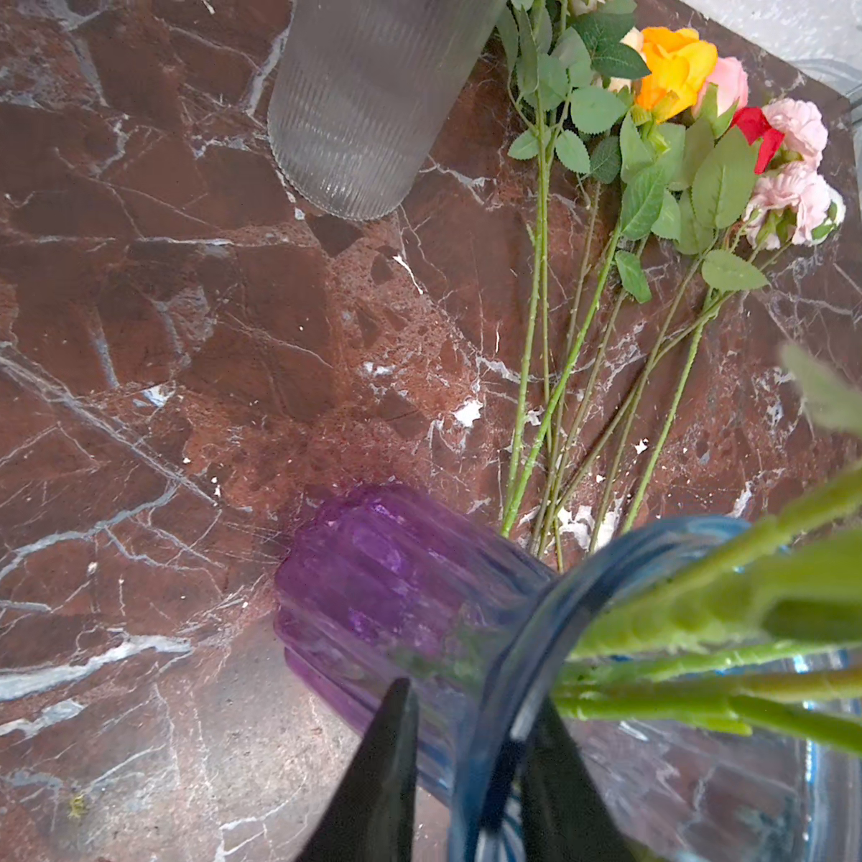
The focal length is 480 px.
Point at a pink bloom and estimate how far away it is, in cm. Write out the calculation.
Location: (792, 115)
Endpoints: (782, 99), (822, 155)
Span in pixels = √((822 - 782)² + (155 - 99)²) = 69 px
Actual span ≈ 6.0 cm
Depth = focal length · actual span / span in pixels = 480 · 6.0 / 69 = 41.7 cm
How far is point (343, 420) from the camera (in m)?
0.281
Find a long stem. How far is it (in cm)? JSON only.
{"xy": [715, 300], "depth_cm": 43.9}
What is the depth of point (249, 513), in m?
0.254
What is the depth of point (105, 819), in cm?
21.8
